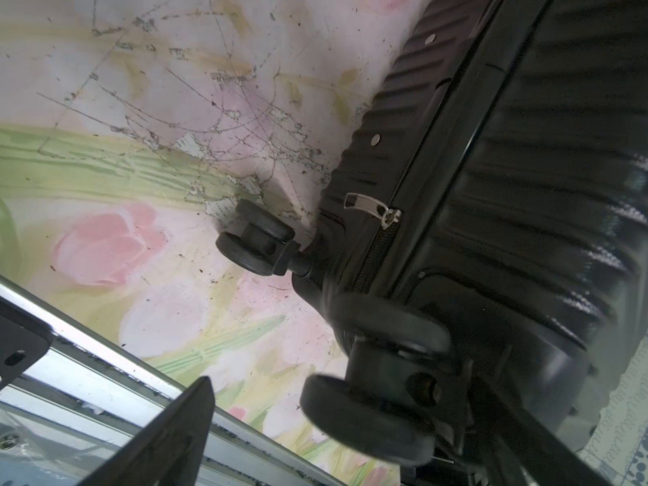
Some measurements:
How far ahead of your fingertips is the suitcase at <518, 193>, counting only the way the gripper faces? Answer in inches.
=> 2.6in.
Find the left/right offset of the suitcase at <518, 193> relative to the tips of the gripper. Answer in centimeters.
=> 8.7cm to the right.
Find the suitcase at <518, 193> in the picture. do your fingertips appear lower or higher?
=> Lower.
